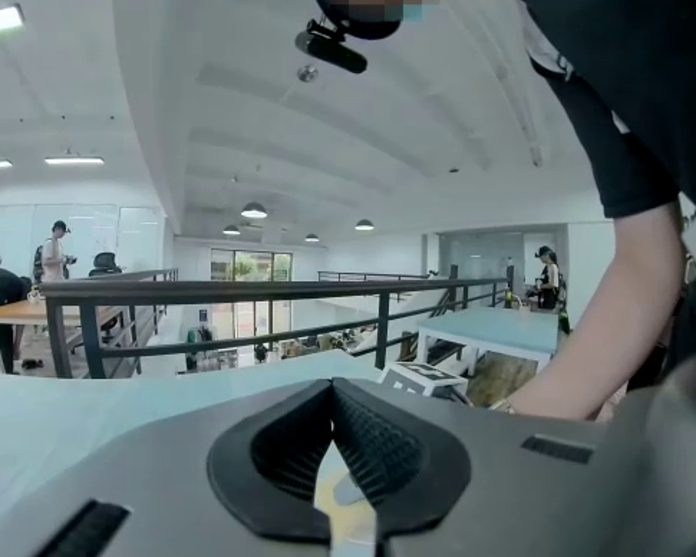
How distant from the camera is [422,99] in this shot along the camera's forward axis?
2.58 meters

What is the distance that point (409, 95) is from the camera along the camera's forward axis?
8.202 feet

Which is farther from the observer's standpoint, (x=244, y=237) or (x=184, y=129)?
(x=244, y=237)

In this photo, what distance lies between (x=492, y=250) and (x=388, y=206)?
3.00 meters

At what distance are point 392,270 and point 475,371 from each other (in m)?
3.82

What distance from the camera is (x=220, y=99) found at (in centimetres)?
231.0

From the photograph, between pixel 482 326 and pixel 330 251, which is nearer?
pixel 482 326

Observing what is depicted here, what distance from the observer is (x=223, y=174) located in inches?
170.15

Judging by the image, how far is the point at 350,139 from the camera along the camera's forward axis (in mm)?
3740

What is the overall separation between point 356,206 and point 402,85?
414.3cm

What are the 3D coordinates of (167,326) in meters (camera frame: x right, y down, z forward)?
(-2.899, 0.790, 2.771)

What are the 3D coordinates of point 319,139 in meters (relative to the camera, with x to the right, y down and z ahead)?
(-0.515, -2.650, 3.671)

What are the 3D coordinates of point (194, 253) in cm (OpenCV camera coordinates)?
(-421.6, -69.7, 509.6)

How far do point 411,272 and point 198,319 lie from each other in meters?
6.12

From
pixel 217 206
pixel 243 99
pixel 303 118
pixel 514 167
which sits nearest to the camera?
pixel 243 99

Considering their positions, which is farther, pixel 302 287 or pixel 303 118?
pixel 303 118

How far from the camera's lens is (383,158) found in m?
4.39

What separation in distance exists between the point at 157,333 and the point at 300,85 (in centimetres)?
402.5

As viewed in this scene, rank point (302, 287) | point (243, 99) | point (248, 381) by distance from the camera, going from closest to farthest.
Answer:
point (248, 381) < point (302, 287) < point (243, 99)

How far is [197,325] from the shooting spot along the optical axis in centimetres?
528.5

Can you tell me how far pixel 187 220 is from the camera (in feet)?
16.38

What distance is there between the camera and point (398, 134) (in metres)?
3.58

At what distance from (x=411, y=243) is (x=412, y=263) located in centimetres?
53.1
